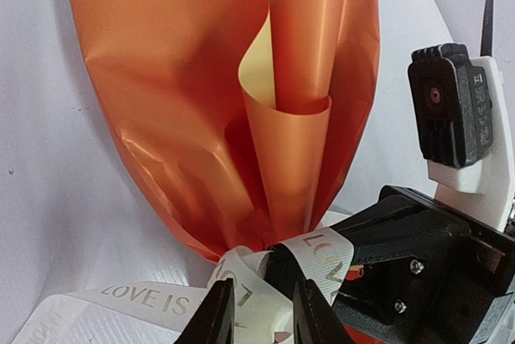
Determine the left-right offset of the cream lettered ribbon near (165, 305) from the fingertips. left 0.047 meters
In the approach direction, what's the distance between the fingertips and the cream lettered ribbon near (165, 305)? around 0.008 meters
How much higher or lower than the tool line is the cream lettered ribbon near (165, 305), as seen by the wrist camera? down 0.029 meters
